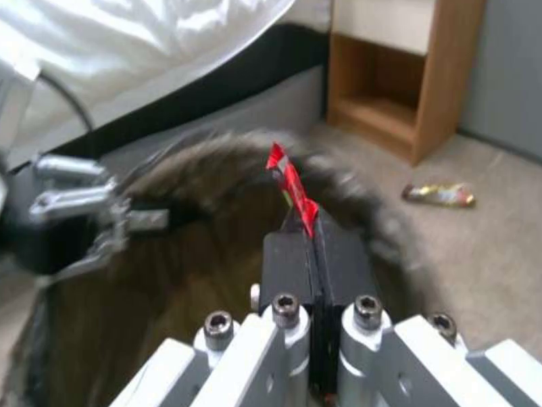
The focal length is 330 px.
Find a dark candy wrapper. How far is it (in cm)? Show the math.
Pixel: (445, 195)
Edge pixels: (401, 195), (473, 195)
Size in pixels = 473 - 401 = 72 px
True size ≈ 20.0 cm
Depth = focal length · true size / size in pixels = 330 · 20.0 / 72 = 91.7 cm
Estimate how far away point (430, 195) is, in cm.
97.0
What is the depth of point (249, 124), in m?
1.049
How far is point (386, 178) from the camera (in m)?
1.070
